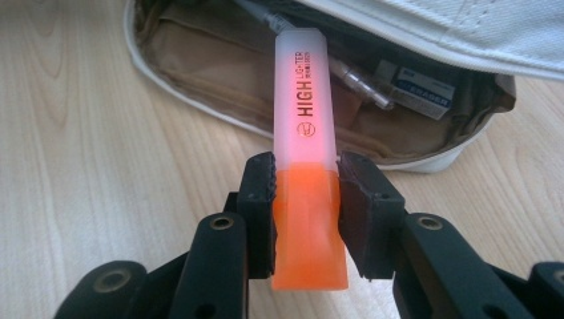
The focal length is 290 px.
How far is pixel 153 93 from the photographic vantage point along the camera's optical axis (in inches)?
7.05

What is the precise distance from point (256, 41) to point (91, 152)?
0.117 metres

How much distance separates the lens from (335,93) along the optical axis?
0.516 ft

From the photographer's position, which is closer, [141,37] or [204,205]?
[204,205]

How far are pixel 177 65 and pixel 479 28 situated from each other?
0.506 feet

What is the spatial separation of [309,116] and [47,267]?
14.6 cm

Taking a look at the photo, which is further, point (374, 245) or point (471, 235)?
point (471, 235)

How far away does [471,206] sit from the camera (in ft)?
0.493

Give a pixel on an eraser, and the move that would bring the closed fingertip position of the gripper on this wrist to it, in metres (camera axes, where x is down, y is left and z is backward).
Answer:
[421, 89], offset (-0.043, -0.065, -0.040)

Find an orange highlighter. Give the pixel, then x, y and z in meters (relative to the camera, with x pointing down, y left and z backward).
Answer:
(306,152), at (-0.002, -0.008, -0.092)

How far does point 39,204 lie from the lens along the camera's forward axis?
152 mm

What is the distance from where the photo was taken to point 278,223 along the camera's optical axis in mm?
81

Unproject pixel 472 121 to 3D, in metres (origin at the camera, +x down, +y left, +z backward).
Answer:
(-0.019, -0.099, -0.149)

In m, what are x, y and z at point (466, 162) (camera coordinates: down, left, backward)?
(0.002, -0.103, -0.160)

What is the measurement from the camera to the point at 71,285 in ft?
0.448

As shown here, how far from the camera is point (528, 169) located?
158mm

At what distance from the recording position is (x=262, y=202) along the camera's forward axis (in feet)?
0.230

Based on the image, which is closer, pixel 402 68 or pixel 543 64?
pixel 543 64

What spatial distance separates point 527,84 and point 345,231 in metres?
0.182
